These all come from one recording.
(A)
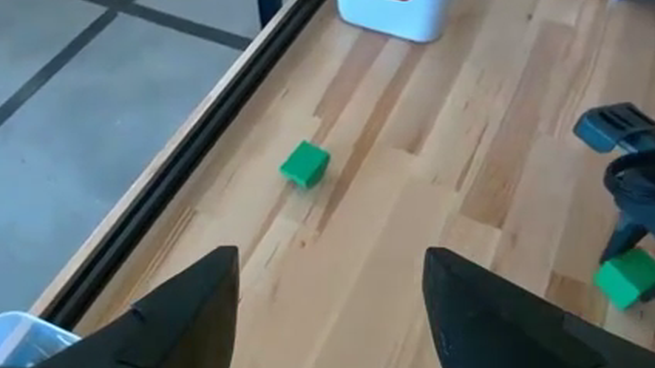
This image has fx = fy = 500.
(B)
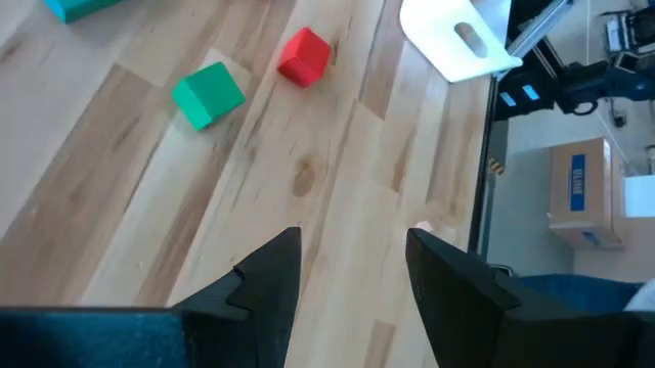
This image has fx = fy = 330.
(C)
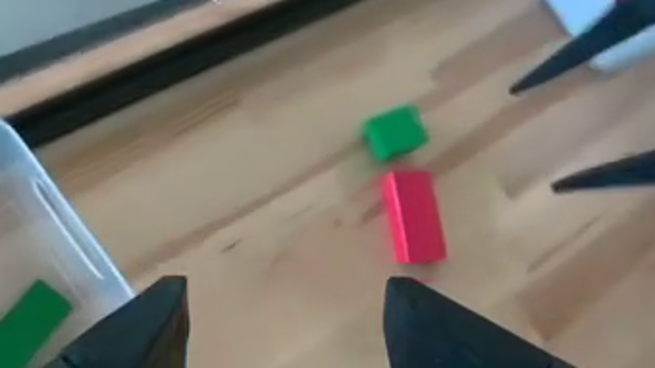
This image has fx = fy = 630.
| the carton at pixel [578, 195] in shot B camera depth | 2.757 metres |
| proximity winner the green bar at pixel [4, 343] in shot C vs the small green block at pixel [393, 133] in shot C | the green bar |
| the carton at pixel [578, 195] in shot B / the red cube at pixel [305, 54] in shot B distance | 3.274 metres |
